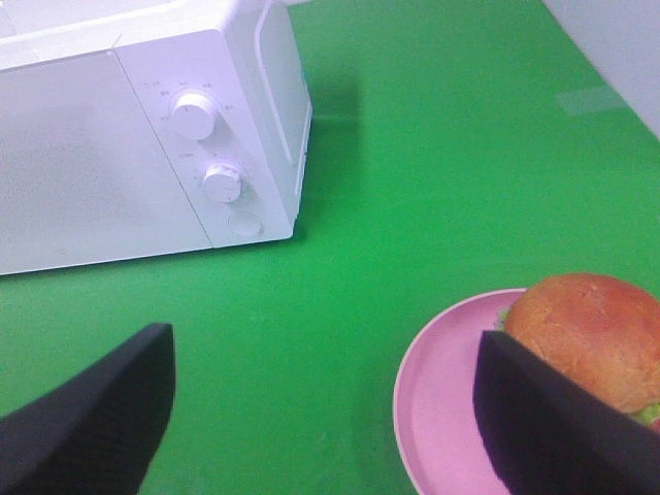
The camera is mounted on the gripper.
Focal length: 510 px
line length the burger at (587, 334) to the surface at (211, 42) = 34 cm
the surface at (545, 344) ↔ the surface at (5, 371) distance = 52 cm
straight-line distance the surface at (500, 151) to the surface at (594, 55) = 23 cm
